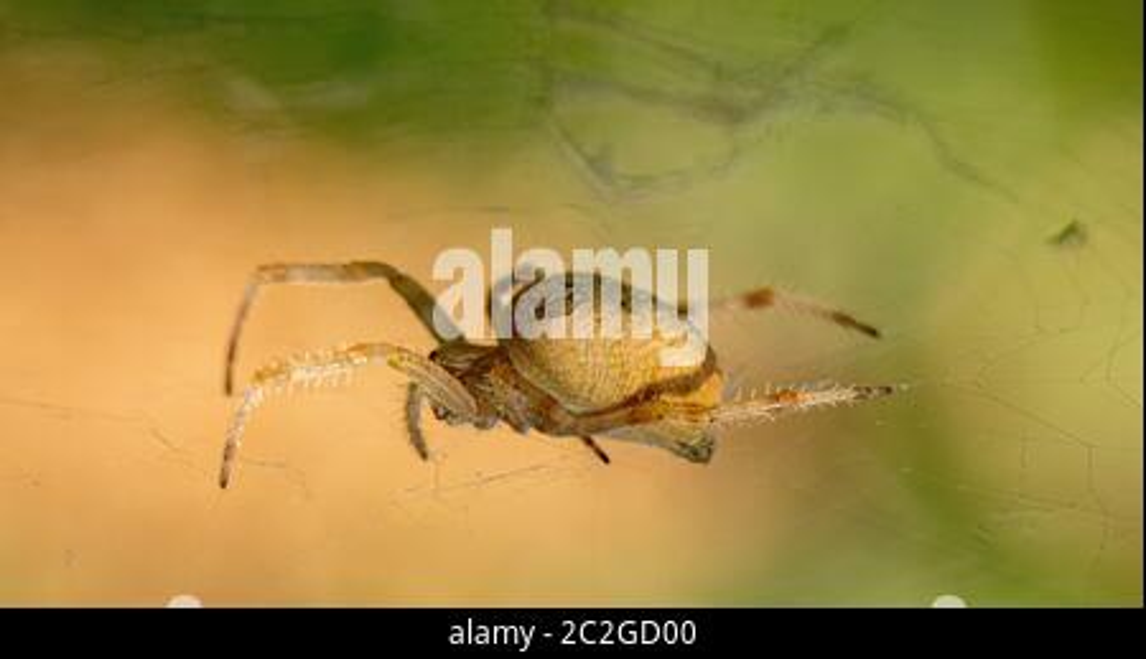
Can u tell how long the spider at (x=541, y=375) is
2.1 centimeters.
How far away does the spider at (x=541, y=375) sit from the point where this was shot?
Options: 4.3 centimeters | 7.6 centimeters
7.6 centimeters
